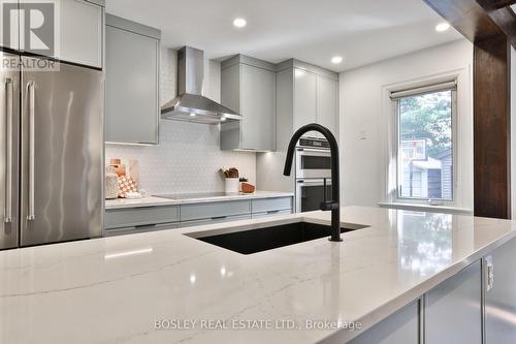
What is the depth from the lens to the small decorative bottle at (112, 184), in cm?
270.3
